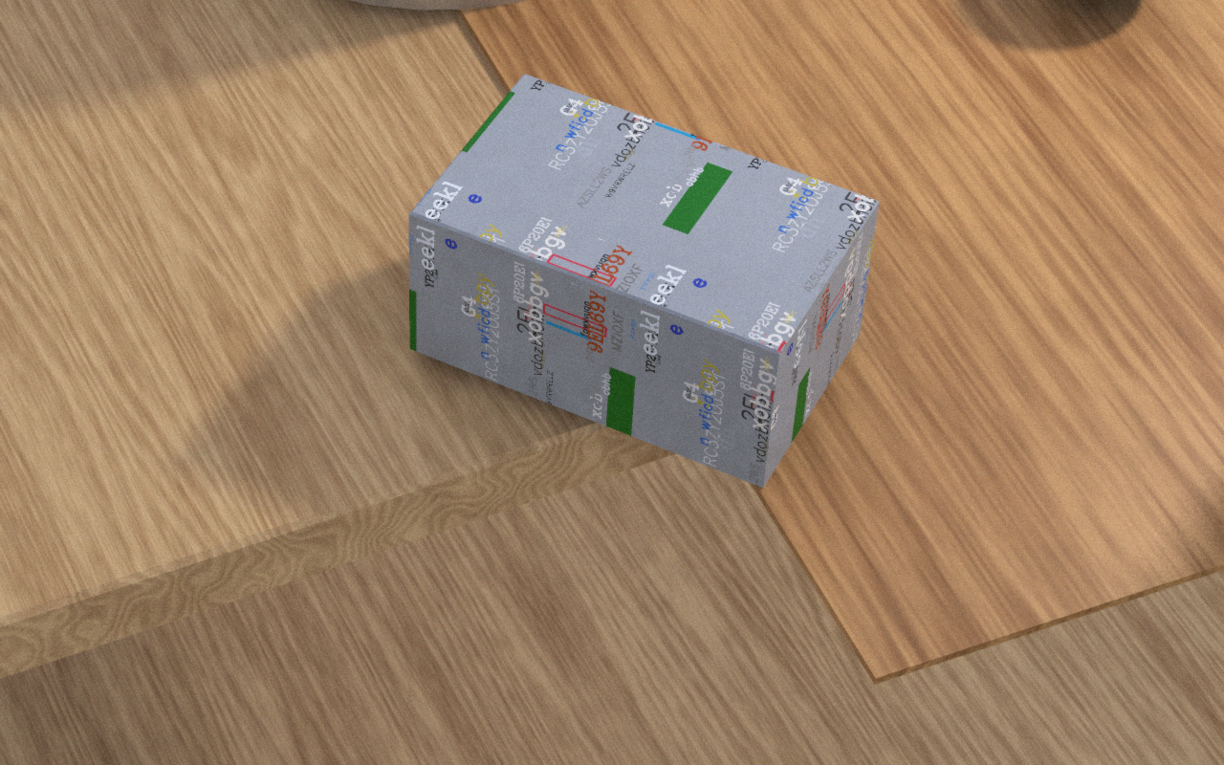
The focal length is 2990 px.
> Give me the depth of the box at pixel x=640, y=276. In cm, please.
89.3 cm.
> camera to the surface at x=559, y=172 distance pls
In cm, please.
92.4 cm.
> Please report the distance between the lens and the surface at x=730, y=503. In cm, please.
207.1 cm.
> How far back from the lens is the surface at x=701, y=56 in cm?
105.9 cm.
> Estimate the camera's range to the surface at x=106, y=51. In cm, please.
105.1 cm.
